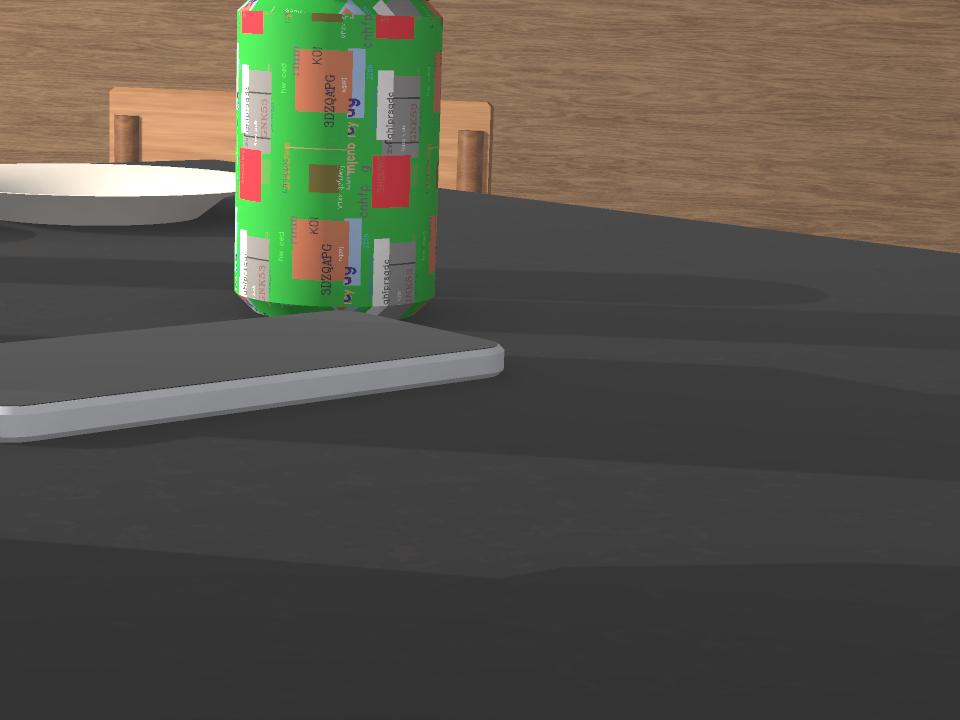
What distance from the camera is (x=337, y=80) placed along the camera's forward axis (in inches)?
22.12

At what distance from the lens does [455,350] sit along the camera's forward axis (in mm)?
493

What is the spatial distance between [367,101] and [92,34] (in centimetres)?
251.5

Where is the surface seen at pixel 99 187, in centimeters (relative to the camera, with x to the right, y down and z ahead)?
(-18.8, -8.5, 91.8)

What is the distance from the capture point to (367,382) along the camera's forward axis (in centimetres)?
47.0

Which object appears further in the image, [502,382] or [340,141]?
[340,141]

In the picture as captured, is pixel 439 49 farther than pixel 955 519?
Yes

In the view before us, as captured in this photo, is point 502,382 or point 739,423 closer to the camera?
point 739,423

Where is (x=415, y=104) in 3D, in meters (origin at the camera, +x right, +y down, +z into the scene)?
(-0.020, -0.079, 0.575)

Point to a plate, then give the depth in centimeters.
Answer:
(108, 185), 92.0 centimeters

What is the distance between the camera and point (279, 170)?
57.1cm

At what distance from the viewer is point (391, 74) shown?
1.860 ft

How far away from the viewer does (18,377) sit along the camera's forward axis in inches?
17.22

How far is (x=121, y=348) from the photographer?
479 mm

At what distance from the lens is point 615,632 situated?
0.294 meters

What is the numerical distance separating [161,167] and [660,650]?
696mm

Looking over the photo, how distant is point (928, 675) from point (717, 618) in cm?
3.8

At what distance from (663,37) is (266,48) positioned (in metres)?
2.318
